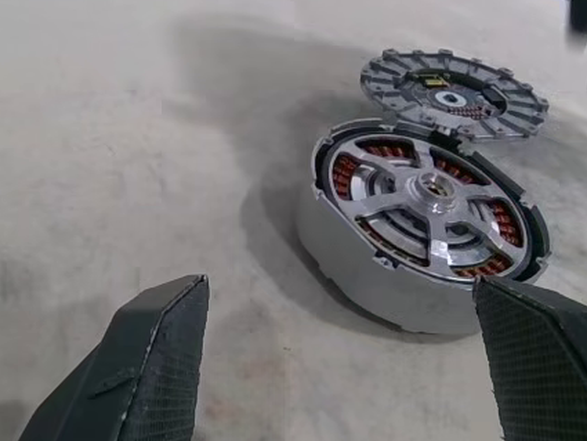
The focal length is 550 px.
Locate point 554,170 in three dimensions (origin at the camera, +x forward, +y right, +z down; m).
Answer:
(0.291, 0.140, -0.027)

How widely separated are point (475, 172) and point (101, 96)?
6.10 inches

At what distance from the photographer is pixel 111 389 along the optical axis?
65mm

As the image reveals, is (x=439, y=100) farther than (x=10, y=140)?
Yes

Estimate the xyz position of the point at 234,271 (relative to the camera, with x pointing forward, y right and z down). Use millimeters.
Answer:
(177, -19, 17)

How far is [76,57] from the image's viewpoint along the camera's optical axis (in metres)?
0.24

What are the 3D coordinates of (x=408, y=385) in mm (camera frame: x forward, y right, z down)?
(162, 35, 50)

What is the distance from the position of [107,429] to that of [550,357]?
0.06m

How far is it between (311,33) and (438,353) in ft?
0.73

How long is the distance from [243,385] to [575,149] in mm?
263

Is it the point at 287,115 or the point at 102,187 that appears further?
the point at 287,115

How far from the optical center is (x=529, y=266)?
174 mm

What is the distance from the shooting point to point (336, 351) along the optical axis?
0.16 m

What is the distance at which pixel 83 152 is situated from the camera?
0.20 meters

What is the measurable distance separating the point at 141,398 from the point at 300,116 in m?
0.20

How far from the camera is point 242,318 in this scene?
0.16 metres

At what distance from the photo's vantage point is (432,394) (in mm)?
162

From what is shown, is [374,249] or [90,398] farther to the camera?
[374,249]

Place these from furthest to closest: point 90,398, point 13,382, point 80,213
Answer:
point 80,213 > point 13,382 > point 90,398

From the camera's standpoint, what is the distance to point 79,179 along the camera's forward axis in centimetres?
18.8

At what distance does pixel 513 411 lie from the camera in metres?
0.09

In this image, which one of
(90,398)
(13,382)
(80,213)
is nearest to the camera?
(90,398)

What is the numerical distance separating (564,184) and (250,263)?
0.19 meters
